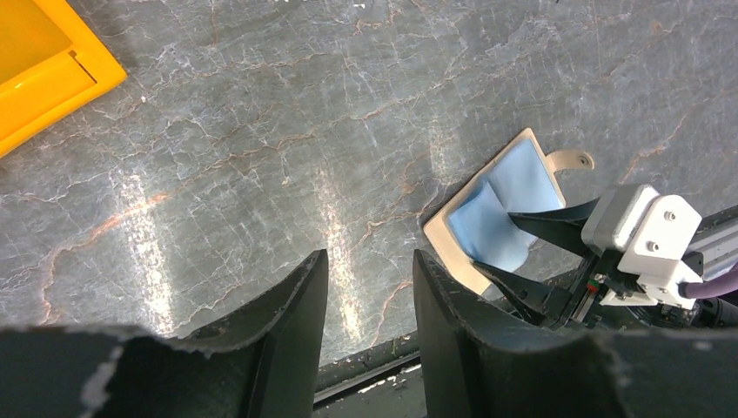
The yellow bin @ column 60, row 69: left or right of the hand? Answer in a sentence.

I'd say left.

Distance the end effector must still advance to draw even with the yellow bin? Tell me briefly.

About 10 cm along the axis.

